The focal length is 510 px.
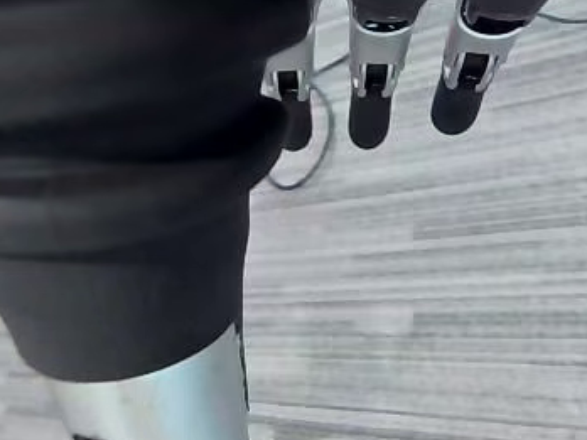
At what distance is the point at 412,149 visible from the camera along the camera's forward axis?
2.263 feet

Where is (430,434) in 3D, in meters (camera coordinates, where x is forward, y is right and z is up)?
(0.565, 0.154, -0.240)

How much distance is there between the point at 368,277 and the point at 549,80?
327mm

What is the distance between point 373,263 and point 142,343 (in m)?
0.612

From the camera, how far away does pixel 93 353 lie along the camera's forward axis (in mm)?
64

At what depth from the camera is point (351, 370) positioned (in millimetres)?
631

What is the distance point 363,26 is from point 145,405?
9.5cm

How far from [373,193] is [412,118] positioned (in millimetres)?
115

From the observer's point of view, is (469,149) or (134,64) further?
(469,149)

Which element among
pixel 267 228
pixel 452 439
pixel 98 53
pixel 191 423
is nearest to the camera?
pixel 98 53

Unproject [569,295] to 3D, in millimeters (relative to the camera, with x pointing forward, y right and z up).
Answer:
(550, 297, -82)

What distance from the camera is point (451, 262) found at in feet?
2.027

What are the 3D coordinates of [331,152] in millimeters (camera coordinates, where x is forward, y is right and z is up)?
(748, 55, 99)

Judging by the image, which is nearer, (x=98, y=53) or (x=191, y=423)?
(x=98, y=53)

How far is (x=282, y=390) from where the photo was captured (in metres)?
0.665

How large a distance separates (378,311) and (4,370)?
2.370 ft

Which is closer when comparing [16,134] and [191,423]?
[16,134]

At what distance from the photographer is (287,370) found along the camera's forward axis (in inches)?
26.37

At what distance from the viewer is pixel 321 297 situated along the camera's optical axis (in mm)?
682

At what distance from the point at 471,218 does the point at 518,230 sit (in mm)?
55

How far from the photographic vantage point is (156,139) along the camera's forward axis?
54 millimetres

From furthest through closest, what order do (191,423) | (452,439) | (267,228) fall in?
(267,228)
(452,439)
(191,423)

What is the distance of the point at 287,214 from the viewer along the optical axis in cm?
74.8
